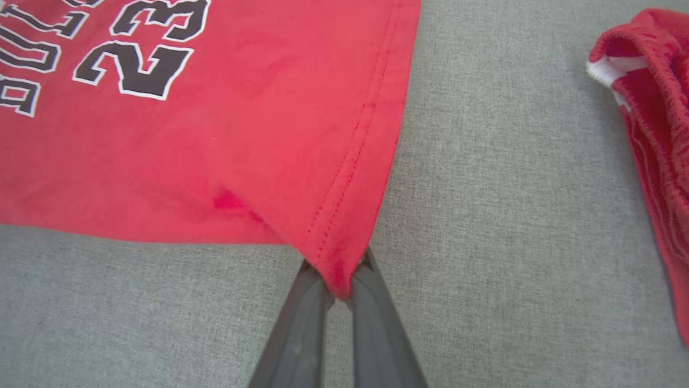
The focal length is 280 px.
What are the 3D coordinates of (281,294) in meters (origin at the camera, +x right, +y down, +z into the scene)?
(-0.029, 0.046, 0.127)

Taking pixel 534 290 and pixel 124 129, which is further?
pixel 124 129

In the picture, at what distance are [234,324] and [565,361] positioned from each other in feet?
0.465

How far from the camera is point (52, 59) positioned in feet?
0.547

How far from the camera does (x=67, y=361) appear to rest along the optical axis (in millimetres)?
133

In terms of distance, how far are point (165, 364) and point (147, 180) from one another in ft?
0.283

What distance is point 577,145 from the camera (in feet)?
0.440

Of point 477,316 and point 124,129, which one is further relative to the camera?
point 124,129

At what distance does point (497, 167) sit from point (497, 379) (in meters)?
0.093

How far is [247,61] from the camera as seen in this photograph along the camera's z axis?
0.148 metres

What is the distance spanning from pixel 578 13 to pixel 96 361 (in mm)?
338

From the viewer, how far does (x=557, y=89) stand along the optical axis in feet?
0.481

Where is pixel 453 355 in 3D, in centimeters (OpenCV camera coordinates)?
(4.5, 6.7, 11.3)

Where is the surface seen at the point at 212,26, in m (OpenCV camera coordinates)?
(-0.076, -0.097, 0.160)

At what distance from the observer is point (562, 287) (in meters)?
0.115

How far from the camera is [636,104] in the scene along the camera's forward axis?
0.119m

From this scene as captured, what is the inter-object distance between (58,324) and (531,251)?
9.29 inches

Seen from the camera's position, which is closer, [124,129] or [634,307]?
[634,307]

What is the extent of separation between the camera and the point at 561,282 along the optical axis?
4.55 inches

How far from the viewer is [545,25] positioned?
0.165 metres
